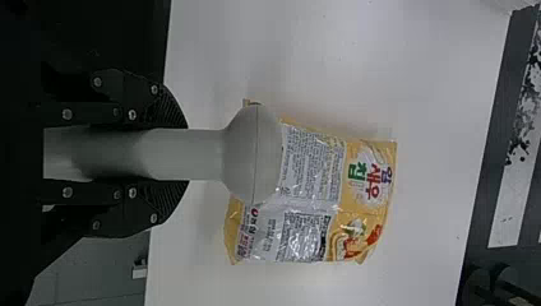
Give me the range from the camera to pixel (333, 54). (Unit: centimetres)
37.6
I'm checking: pixel (342, 144) further than 15 cm from the camera? Return a boolean.
True
Seen from the camera, which is farther off, pixel (317, 92) or pixel (285, 185)?
pixel (317, 92)
Out of pixel (319, 222) and pixel (297, 268), which one is the farther away?
pixel (297, 268)
